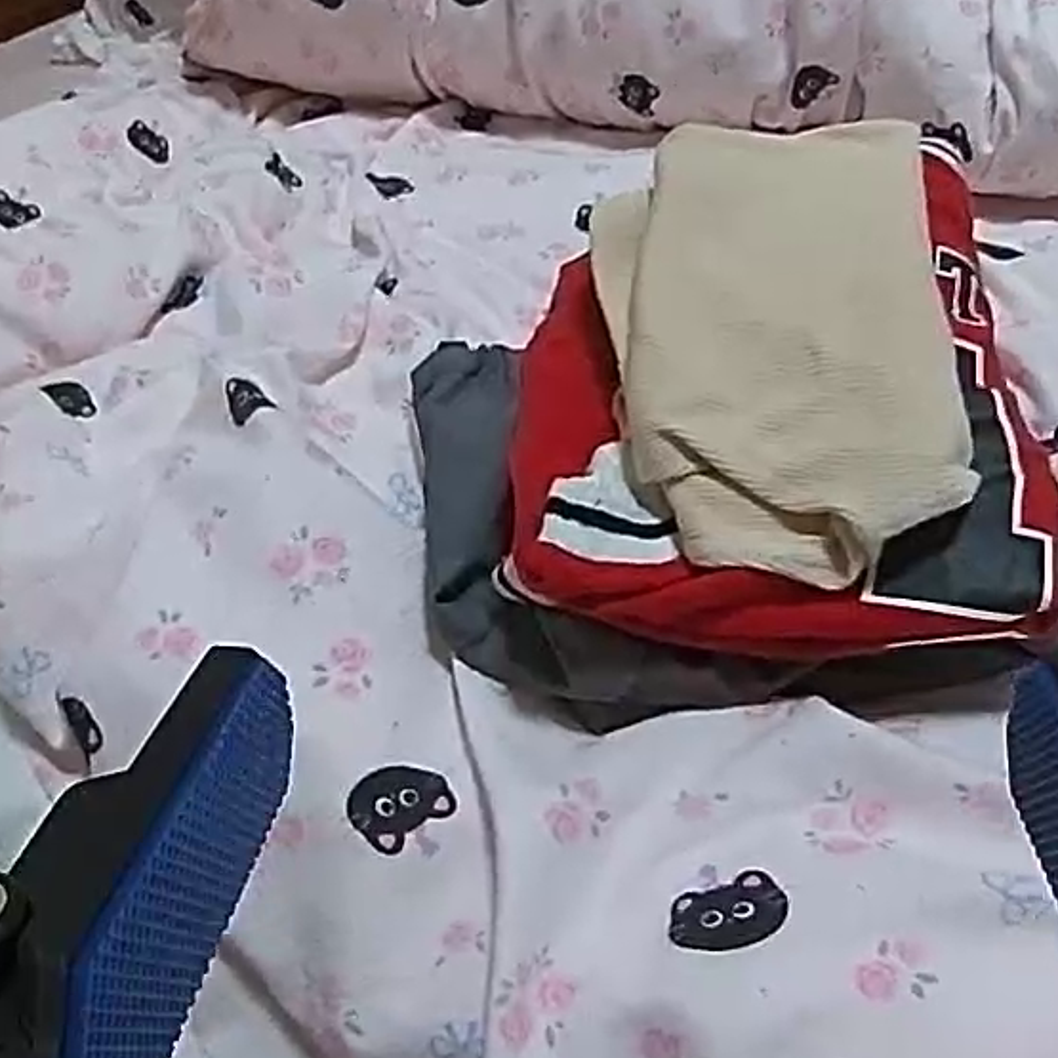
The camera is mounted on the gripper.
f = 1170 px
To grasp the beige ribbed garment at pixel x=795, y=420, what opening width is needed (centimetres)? 10.7 cm
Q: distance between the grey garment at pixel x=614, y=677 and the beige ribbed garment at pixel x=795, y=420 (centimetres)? 9.6 cm
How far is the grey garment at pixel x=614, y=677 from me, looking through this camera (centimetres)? 34.6 cm
